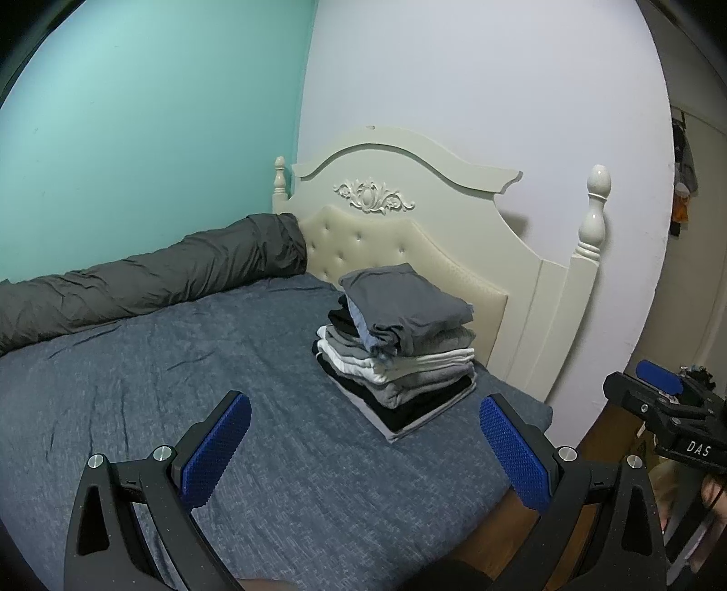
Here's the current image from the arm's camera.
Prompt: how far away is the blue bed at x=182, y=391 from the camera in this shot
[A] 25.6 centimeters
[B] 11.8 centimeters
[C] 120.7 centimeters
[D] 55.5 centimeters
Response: [D]

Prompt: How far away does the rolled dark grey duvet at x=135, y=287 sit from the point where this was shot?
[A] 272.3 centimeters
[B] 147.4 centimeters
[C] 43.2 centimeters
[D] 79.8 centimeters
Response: [D]

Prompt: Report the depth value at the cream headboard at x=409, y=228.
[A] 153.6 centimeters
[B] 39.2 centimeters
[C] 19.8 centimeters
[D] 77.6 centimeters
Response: [D]

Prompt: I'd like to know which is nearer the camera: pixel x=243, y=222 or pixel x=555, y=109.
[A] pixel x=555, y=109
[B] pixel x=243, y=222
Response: [A]

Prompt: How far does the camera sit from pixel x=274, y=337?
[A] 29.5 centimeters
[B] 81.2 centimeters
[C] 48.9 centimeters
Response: [B]

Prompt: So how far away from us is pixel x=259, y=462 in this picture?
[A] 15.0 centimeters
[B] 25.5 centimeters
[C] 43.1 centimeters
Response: [C]

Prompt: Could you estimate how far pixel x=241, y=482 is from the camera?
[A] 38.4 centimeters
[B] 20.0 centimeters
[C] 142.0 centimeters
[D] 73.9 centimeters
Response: [A]

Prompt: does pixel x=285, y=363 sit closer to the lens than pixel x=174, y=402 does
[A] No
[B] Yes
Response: [A]

